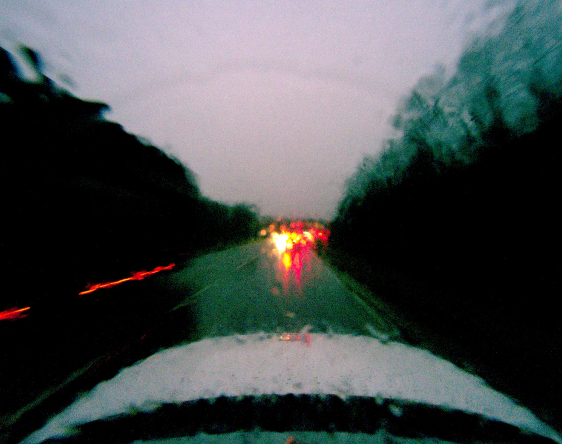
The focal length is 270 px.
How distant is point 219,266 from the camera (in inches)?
482

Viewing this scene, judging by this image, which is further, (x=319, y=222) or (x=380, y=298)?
(x=319, y=222)

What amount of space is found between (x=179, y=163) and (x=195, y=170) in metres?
0.93

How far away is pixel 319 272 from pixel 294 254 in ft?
29.6

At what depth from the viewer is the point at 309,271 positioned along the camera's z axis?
33798 mm

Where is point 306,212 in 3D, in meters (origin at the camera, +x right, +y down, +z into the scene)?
(3.41, -1.13, 34.24)

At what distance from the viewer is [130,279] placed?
17.8 feet

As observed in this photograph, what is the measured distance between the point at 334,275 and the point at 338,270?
127 cm

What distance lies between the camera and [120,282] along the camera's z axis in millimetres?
5034

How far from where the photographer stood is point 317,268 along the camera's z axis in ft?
111

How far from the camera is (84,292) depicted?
4150mm

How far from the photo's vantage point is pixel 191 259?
8483mm

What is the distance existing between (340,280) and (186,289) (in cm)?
484

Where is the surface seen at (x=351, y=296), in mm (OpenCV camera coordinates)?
(1776, 1847, 6577)

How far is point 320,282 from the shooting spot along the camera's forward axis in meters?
33.4

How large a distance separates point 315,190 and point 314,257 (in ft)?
28.3

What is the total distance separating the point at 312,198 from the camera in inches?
1343

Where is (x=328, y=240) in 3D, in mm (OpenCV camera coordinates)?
(6197, 2344, 33807)

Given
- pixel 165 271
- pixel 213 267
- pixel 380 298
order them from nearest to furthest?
pixel 380 298, pixel 165 271, pixel 213 267

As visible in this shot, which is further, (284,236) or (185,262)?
(284,236)

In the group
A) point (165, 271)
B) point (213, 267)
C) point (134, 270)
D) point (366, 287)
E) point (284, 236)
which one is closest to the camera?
point (134, 270)

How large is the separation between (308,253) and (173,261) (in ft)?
90.6

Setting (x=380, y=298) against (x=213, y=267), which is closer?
(x=380, y=298)
